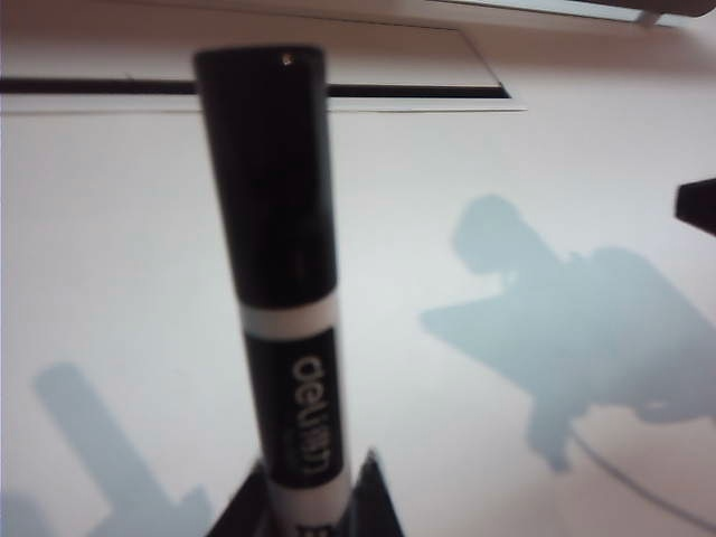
- the spot at x=6, y=101 minus the black marker at pixel x=279, y=291 depth (m): 0.197
- depth difference (the spot at x=629, y=241 farther than the spot at x=66, y=50) (m): 0.064
- measured depth of the spot at x=621, y=139 (m): 0.440
- measured distance the black marker at pixel x=279, y=291 to the spot at x=6, y=101 (m): 0.277
- viewer distance to the spot at x=15, y=196 (m): 0.232
- distance camera to the spot at x=448, y=492 (m): 0.215
